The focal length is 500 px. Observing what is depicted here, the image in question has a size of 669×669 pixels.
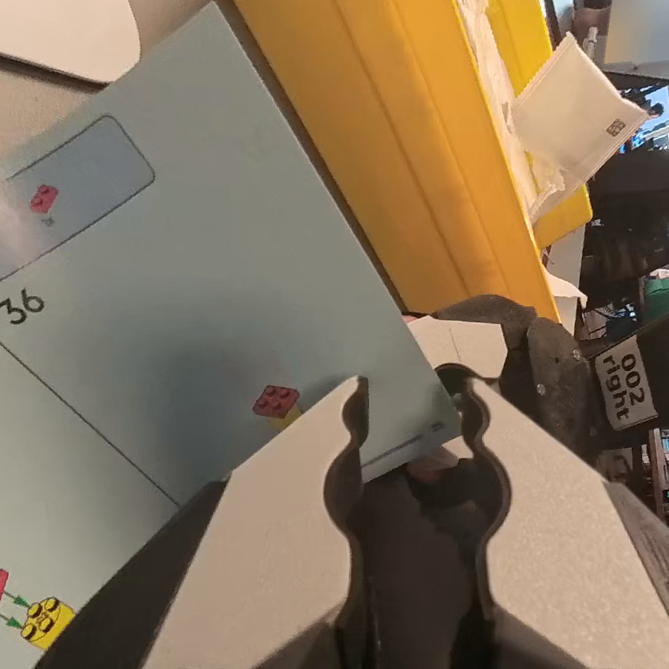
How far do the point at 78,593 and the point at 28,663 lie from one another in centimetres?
1.9

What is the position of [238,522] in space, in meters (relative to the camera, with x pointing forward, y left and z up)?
(0.085, 0.016, -0.033)

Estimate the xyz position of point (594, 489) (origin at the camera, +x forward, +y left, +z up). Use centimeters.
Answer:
(8.2, -4.8, -2.8)

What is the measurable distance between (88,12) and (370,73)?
118mm

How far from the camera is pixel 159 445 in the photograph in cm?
16.5

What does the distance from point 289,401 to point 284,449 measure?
53 mm

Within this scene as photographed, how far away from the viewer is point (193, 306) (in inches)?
6.08

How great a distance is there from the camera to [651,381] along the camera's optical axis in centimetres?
20.1

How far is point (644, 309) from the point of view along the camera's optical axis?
3788mm

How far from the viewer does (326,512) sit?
84 mm

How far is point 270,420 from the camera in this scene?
0.520 ft

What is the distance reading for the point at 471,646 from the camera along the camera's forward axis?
0.29m

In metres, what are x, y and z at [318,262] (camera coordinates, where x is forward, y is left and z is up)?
(0.147, 0.002, 0.018)

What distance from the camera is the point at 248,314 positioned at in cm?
15.3

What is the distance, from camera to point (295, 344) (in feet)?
0.50
